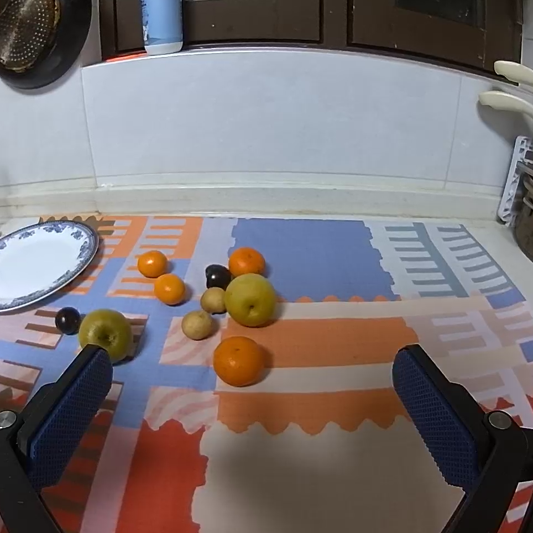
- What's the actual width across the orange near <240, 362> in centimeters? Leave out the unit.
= 4.0
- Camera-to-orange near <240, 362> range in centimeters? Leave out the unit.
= 24.5
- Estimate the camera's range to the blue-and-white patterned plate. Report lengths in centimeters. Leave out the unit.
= 40.9
